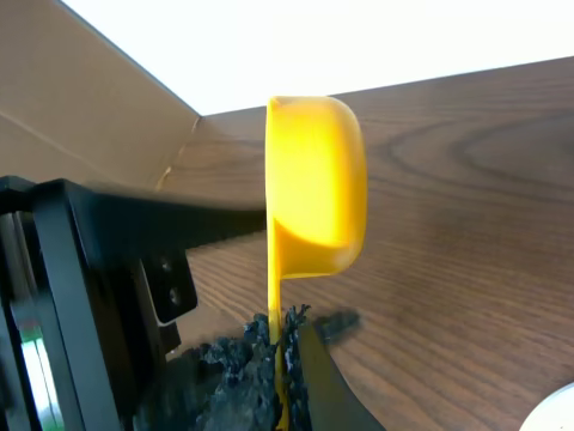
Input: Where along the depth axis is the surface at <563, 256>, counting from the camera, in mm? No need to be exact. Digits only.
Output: 291
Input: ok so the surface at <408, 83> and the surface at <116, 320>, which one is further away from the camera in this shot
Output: surface at <408, 83>
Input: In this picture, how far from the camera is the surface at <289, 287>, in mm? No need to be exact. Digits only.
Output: 447
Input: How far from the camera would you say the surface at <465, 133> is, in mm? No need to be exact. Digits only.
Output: 397
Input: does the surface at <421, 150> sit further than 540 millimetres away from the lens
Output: No.
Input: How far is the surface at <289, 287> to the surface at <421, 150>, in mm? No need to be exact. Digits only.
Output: 209
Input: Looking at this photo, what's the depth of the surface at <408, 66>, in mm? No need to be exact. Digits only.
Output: 457
